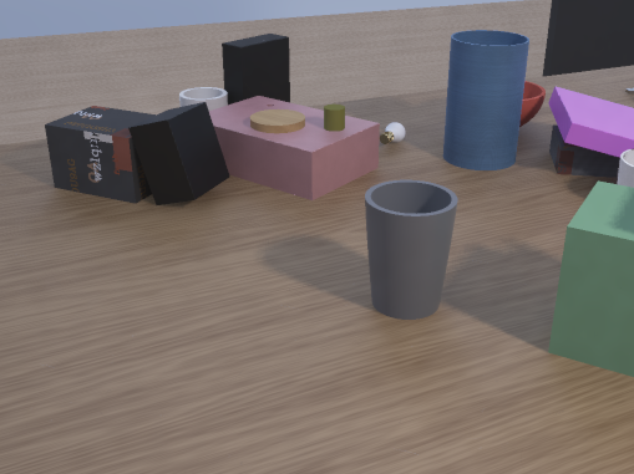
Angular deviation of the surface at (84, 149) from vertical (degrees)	0°
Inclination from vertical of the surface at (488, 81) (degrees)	0°
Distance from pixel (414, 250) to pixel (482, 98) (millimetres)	300mm
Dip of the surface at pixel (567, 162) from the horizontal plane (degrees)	90°
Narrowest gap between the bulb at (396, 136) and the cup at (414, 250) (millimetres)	290mm
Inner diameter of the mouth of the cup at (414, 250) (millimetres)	53mm
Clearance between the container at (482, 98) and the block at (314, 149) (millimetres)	74mm
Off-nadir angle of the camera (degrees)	64°
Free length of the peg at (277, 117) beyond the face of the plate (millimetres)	8mm
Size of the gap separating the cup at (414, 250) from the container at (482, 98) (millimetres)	242mm
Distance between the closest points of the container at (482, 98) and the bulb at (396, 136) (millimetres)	48mm
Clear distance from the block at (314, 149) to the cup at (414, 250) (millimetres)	162mm
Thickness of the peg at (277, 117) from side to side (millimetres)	53mm
